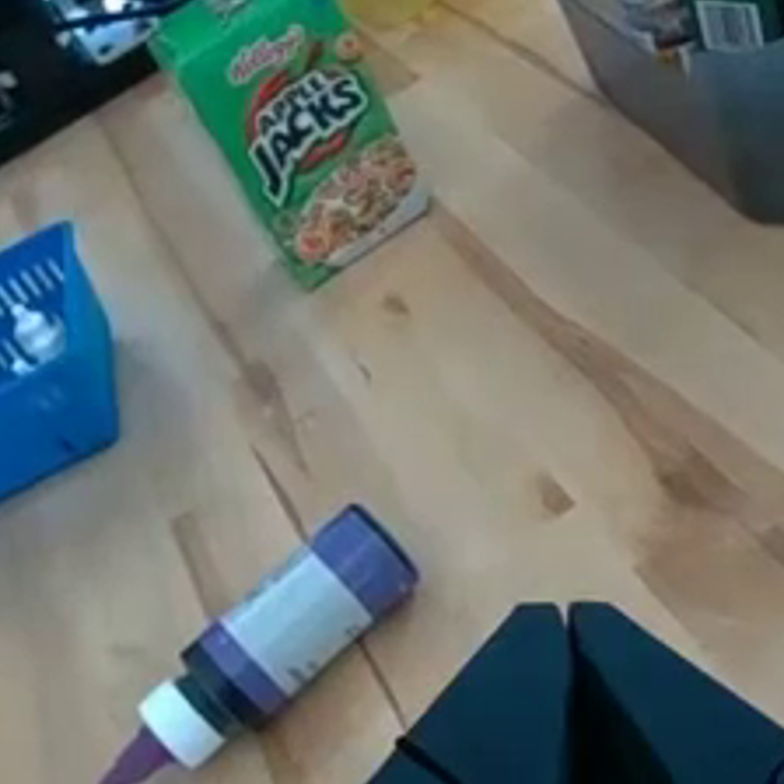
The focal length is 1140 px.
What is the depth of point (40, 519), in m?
0.485
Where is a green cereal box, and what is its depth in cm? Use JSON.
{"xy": [260, 50], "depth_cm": 45.1}
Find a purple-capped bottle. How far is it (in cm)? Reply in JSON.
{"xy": [348, 579], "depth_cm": 36.2}
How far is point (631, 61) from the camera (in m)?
0.470
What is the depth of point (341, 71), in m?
0.472
